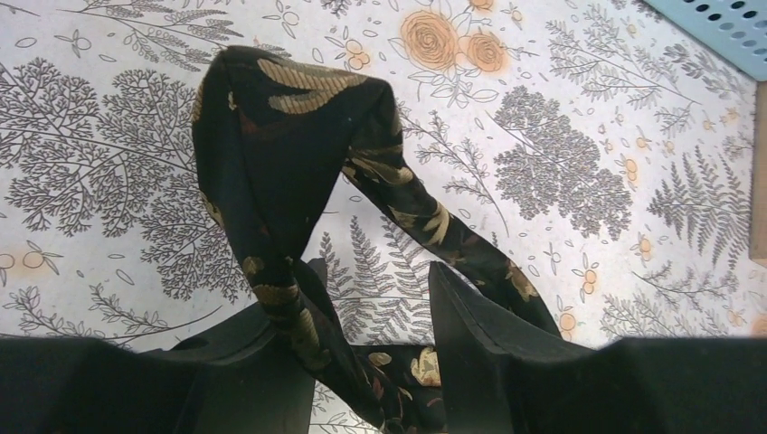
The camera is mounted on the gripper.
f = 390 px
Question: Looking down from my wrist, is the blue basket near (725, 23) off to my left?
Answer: no

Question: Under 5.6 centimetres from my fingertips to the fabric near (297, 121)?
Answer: no

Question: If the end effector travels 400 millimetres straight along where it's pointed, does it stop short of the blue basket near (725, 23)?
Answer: no

